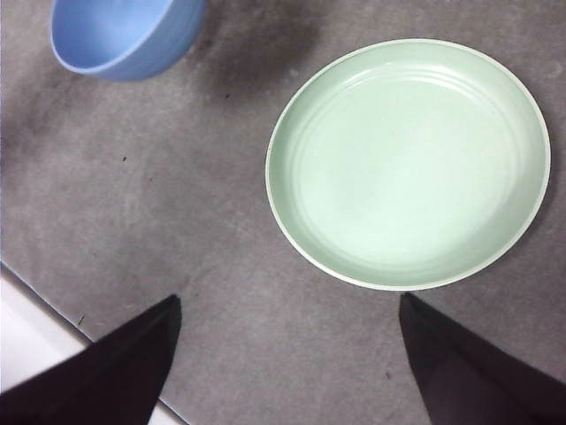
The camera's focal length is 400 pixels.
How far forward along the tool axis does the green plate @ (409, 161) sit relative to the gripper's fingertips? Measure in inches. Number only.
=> 8.1
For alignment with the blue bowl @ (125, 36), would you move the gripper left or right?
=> left
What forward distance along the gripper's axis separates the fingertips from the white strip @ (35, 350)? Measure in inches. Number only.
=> 7.3
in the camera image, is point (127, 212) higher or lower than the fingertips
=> higher
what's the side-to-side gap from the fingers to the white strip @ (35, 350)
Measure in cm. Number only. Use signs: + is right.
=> -22.9
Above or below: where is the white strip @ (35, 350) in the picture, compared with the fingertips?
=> below
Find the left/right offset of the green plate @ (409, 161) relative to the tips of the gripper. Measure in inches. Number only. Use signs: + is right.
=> +3.7
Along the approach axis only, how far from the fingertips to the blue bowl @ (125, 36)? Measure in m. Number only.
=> 0.273
